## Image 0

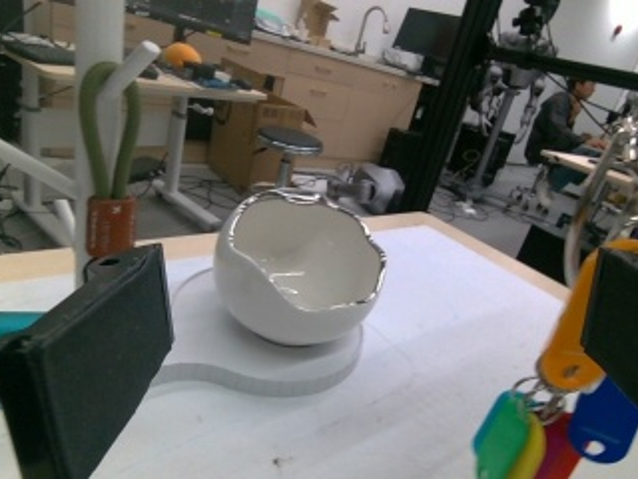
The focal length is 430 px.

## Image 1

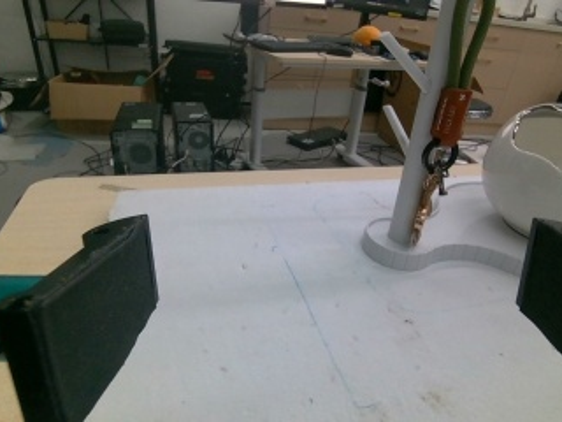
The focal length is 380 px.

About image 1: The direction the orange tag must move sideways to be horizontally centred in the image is left.
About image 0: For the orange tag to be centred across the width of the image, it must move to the right.
